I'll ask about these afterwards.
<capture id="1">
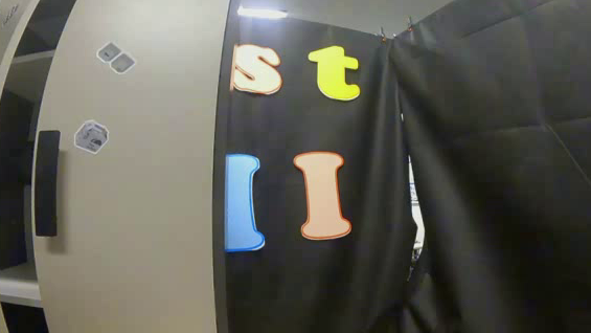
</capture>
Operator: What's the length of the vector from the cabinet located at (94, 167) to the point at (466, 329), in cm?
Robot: about 90.0 centimeters
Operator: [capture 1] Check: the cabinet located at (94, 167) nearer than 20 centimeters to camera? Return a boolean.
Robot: false
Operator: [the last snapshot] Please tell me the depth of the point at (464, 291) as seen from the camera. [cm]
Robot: about 73.8 centimeters
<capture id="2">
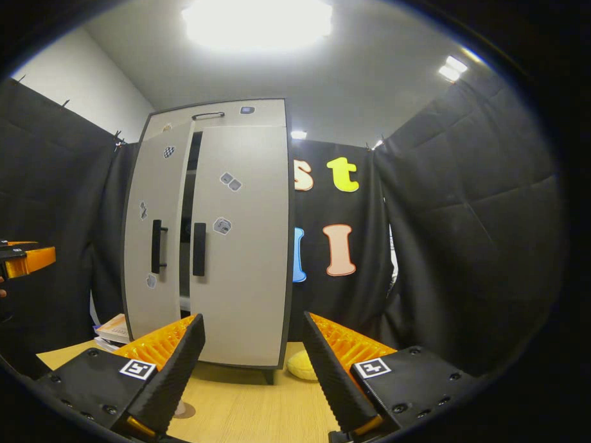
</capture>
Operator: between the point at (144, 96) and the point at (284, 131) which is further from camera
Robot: the point at (144, 96)
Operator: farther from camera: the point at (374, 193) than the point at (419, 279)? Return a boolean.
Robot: true
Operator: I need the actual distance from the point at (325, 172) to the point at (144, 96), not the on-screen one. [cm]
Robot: about 306.2 centimeters
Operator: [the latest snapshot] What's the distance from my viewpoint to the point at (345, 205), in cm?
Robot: about 110.7 centimeters
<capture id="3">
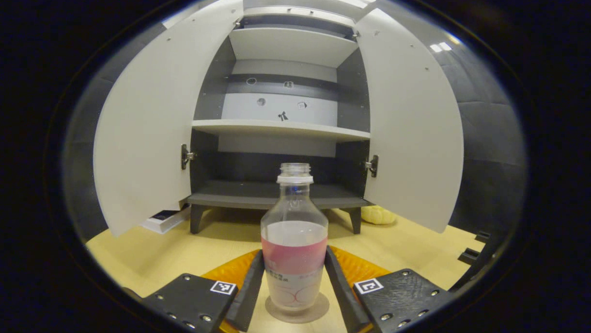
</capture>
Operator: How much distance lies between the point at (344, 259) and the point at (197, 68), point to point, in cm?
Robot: about 49.4 centimeters
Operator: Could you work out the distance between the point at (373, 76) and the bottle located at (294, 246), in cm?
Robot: about 50.8 centimeters
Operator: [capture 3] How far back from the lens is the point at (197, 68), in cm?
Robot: about 25.6 centimeters
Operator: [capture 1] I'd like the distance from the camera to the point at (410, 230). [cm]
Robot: about 100.8 centimeters
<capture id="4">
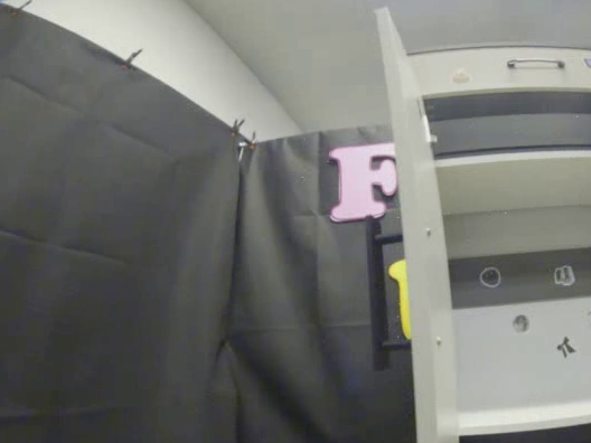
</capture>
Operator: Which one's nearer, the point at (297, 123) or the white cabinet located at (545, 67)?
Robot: the white cabinet located at (545, 67)
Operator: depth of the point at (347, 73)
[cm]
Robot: about 263.2 centimeters
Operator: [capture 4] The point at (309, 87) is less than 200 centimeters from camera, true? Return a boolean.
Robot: false
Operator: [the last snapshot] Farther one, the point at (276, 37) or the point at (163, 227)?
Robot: the point at (276, 37)
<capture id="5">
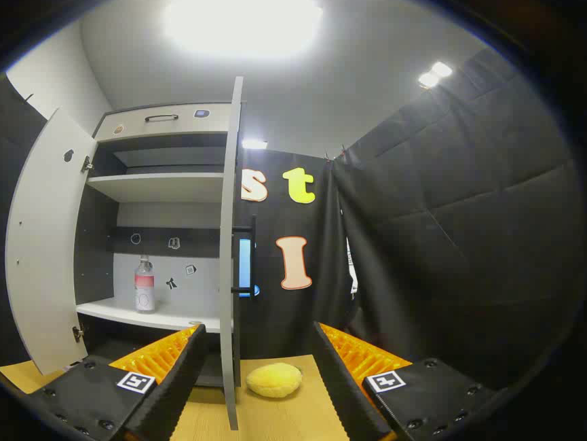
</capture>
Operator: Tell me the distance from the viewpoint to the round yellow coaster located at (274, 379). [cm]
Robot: about 49.4 centimeters
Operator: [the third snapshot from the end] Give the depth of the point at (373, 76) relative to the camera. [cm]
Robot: about 34.9 centimeters
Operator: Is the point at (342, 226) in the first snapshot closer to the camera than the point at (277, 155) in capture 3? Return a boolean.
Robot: false
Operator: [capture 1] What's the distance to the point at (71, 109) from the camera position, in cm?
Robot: about 34.0 centimeters
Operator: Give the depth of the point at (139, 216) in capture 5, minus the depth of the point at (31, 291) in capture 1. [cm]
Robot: 26.1 centimeters
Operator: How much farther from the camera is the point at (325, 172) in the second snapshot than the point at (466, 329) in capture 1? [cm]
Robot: 46.6 centimeters
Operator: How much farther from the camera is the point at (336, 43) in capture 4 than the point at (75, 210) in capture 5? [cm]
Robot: 192.9 centimeters
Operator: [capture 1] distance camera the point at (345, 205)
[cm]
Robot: about 100.0 centimeters
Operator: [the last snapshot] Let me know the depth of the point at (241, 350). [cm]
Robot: about 80.1 centimeters
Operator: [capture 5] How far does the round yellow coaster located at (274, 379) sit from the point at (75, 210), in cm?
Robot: about 85.9 centimeters
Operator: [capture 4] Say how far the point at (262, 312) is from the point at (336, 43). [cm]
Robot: about 223.3 centimeters
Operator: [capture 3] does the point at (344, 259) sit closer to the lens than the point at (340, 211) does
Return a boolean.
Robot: true
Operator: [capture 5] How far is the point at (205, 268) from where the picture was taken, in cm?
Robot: about 69.1 centimeters
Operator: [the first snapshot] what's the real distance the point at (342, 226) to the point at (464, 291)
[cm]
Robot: about 41.7 centimeters
